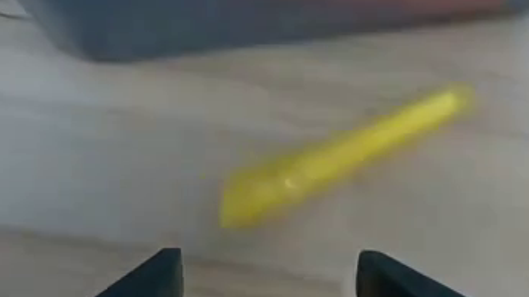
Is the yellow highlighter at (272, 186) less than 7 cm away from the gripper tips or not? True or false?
True.
